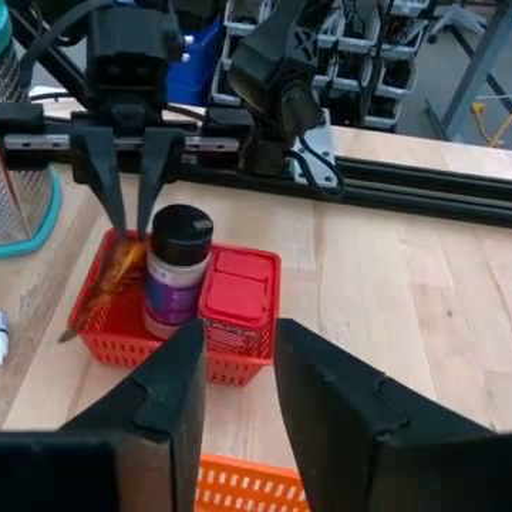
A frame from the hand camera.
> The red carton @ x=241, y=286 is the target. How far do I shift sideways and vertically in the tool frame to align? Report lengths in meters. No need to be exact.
0.02 m right / 0.08 m down
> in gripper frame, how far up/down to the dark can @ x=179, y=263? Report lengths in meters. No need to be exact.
0.06 m down
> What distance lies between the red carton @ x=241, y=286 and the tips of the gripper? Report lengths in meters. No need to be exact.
0.22 m
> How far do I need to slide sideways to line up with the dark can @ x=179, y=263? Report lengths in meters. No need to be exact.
0.02 m left
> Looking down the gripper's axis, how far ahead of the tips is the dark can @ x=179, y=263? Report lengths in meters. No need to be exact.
0.20 m
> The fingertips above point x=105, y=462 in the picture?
yes
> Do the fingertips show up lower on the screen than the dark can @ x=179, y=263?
yes
